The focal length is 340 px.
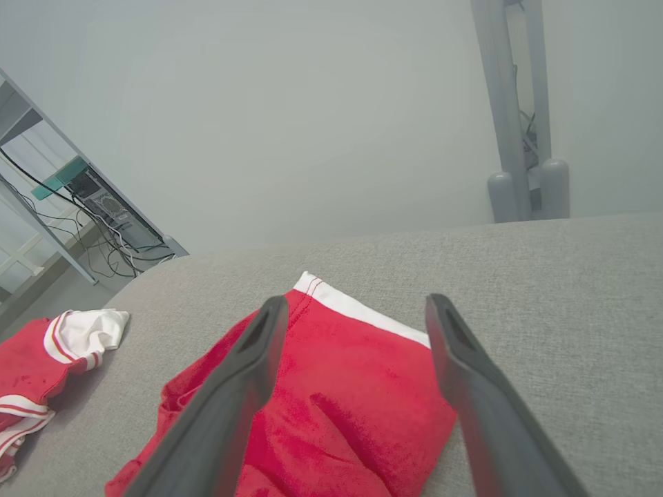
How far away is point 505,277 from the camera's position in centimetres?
22.2

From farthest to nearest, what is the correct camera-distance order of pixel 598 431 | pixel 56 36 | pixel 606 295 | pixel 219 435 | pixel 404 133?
1. pixel 56 36
2. pixel 404 133
3. pixel 606 295
4. pixel 598 431
5. pixel 219 435

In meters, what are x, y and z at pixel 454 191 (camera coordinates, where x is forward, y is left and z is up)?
(0.587, -0.212, 0.098)

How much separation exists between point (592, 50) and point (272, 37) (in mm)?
425

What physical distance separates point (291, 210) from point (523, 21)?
1.781ft

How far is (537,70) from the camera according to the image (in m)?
0.43

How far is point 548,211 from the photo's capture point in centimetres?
54.0

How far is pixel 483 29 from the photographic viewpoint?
417 millimetres

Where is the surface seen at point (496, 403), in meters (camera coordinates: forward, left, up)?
(0.064, -0.033, -0.031)

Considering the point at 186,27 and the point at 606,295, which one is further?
the point at 186,27

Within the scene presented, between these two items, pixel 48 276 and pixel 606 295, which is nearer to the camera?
pixel 606 295

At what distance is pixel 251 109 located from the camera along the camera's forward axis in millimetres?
643

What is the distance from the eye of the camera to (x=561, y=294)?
0.634ft

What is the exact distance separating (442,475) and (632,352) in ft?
0.36

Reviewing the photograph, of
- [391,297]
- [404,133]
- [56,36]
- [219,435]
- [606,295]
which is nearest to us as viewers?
[219,435]

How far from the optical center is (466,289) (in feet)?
0.75

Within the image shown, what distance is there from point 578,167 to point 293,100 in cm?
45.5

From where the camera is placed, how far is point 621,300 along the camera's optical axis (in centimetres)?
17.3

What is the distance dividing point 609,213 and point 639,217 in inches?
14.77

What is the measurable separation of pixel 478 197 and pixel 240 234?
628mm

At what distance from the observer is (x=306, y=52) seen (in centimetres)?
52.8

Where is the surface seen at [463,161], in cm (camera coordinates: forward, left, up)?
(54.3, -21.0, 13.8)

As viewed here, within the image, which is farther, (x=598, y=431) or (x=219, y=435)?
(x=598, y=431)
